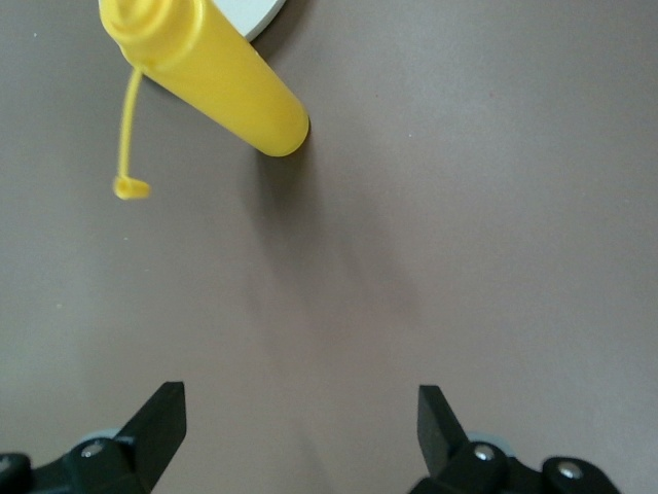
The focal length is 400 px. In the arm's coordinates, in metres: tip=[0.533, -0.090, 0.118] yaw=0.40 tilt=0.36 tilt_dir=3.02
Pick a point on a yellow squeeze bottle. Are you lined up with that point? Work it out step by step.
Yellow squeeze bottle: at (177, 41)
Where the gripper would land: (367, 344)
Gap right in the picture ≈ -0.050 m
Gap up in the picture ≈ 0.149 m
Picture right, in the arm's axes = (cos(yaw), sin(yaw)) = (cos(0.40), sin(0.40)) = (0.921, 0.389)
Picture up, in the arm's axes = (-sin(yaw), cos(yaw)) = (-0.389, 0.921)
Move = gap right × picture right + gap up × picture up = -0.050 × (0.921, 0.389) + 0.149 × (-0.389, 0.921) = (-0.104, 0.118) m
Goal = tip + move = (0.533, -0.090) + (-0.104, 0.118) = (0.429, 0.028) m
Length of the move = √((-0.104)² + 0.118²) = 0.157 m
Lined up (within 0.02 m)? 0.157 ≥ 0.02, so no
